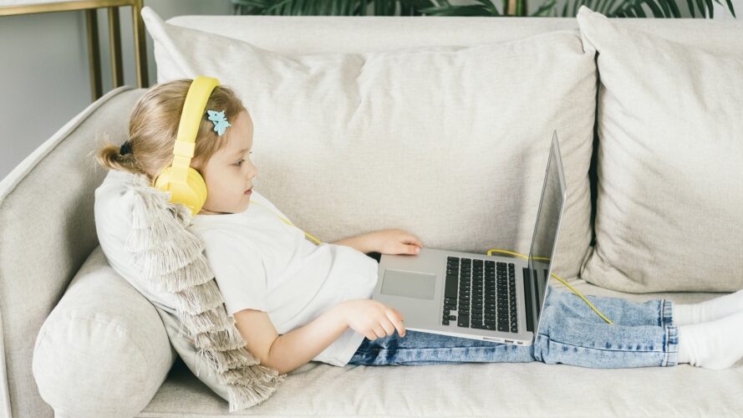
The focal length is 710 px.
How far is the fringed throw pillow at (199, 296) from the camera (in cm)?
106.9
